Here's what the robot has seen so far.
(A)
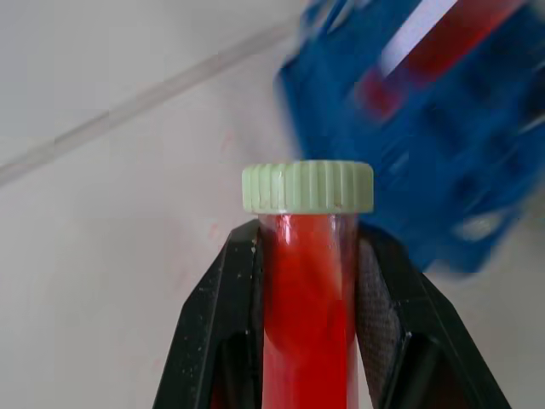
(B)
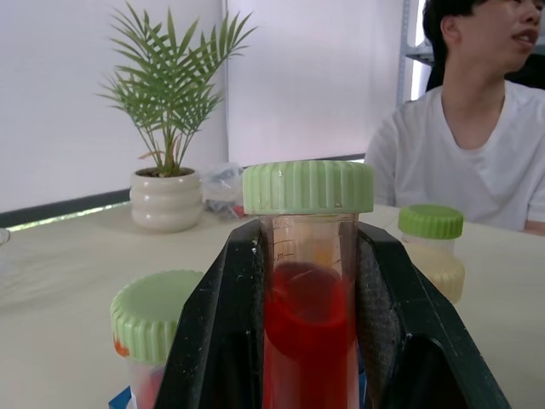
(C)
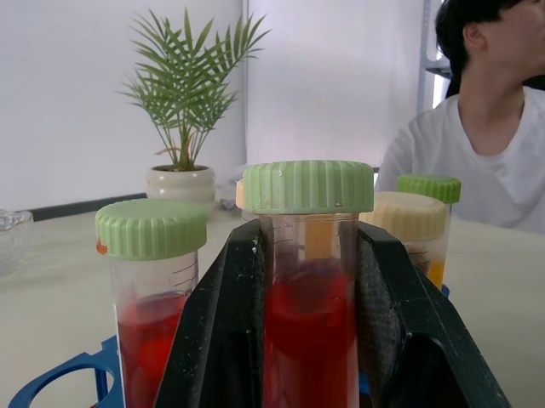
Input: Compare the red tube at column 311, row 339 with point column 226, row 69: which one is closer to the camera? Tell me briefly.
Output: The red tube at column 311, row 339 is closer to the camera.
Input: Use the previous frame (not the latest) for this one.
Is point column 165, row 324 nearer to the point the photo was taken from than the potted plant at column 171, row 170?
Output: yep
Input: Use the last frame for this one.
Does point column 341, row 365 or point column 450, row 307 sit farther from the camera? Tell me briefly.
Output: Point column 341, row 365, it's more distant.
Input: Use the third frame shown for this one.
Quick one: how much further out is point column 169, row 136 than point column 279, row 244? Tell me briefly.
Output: My estimate is 40.2 cm.
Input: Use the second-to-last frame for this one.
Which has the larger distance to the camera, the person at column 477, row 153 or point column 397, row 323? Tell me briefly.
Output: The more distant is the person at column 477, row 153.
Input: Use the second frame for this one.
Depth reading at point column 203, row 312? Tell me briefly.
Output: Somewhere near 6.4 cm.
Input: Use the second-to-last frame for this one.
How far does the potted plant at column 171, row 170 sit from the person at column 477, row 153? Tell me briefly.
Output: That's roughly 63.6 cm.
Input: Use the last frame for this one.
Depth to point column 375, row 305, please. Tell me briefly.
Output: I'd estimate 7.0 cm.
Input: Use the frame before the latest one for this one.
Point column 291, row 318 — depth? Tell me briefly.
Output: Depth: 8.1 cm.
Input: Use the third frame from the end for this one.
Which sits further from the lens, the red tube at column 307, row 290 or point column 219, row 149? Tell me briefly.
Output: Point column 219, row 149 lies farther out.
